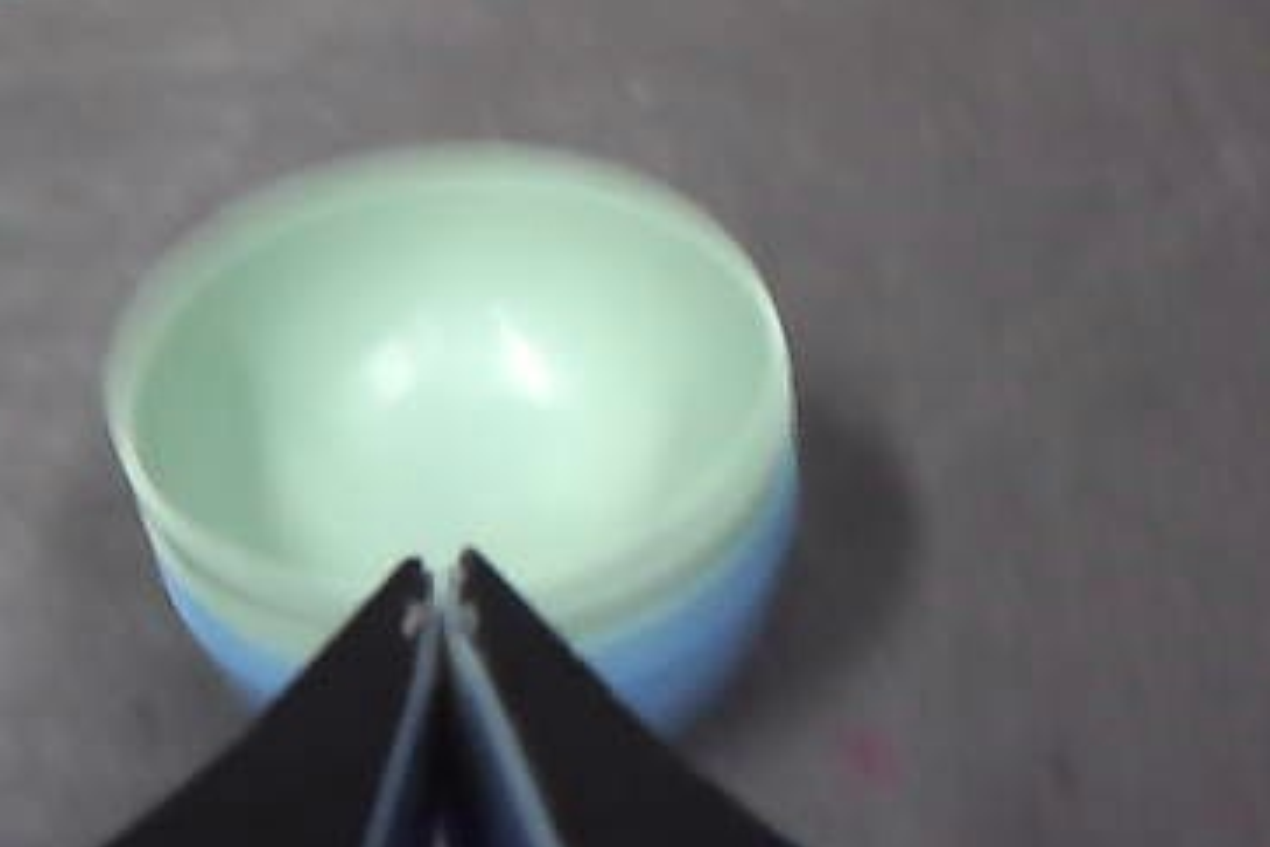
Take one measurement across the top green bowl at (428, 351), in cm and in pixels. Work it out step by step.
Real size ≈ 13.7 cm
Opposite edges: (106, 395), (788, 379)
Size in pixels = √((788 - 106)² + (395 - 379)²) = 682 px
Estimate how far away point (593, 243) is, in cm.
36.8
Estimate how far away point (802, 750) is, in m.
0.33
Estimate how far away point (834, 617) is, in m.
0.36
